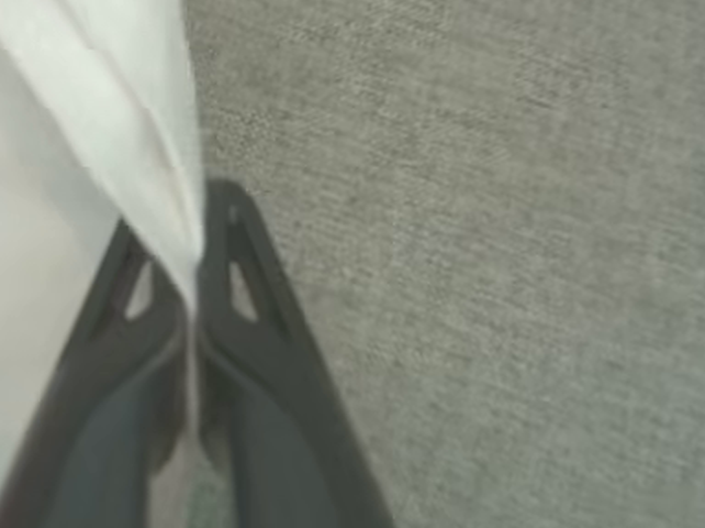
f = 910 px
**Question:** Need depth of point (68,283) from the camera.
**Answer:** 0.126 m

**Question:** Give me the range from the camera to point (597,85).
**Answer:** 0.162 m

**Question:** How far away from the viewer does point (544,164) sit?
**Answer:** 0.156 m

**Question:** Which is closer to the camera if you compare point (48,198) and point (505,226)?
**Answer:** Point (48,198)

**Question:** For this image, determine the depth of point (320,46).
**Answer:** 0.153 m

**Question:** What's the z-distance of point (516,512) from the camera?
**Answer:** 0.142 m

